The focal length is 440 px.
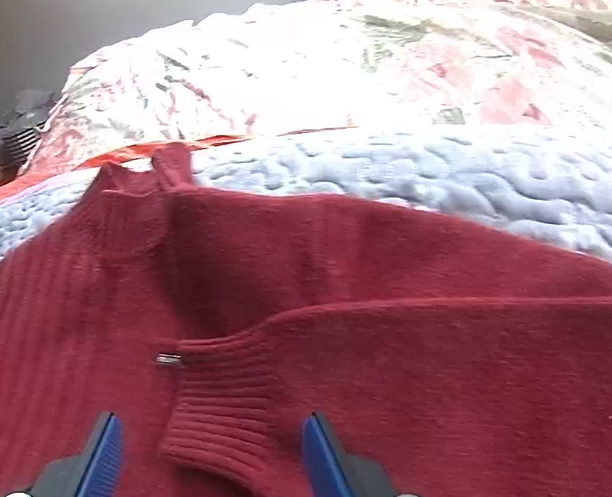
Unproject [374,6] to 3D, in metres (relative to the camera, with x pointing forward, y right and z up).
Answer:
(0.920, 0.189, 0.579)

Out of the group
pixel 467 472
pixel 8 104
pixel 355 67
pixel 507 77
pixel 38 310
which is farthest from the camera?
pixel 8 104

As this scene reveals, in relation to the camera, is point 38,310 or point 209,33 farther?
point 209,33

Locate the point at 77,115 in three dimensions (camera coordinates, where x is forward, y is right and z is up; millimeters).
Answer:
(1004, -578, 375)

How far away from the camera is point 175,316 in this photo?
269 mm

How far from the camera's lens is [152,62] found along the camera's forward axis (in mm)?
1045

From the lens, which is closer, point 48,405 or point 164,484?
point 164,484

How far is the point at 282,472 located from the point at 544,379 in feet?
0.454

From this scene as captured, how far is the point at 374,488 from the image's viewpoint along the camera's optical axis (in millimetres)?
82

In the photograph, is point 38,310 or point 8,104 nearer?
point 38,310

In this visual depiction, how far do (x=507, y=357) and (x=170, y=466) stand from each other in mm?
194

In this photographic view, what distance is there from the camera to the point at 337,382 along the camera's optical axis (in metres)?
0.209

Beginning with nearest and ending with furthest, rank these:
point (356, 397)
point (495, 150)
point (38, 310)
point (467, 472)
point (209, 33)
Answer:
point (467, 472) → point (356, 397) → point (495, 150) → point (38, 310) → point (209, 33)

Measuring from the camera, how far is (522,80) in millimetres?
672

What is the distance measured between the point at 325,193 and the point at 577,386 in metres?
0.180

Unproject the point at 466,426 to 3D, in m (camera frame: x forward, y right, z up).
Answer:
(0.179, 0.077, -0.077)

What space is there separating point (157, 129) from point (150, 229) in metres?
0.648

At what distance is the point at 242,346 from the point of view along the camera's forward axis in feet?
0.770

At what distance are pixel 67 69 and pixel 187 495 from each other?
218.9cm

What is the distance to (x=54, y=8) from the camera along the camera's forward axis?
1.530 meters

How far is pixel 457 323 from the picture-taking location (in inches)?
7.97

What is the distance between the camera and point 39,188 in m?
0.480

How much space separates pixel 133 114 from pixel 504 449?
0.989 m
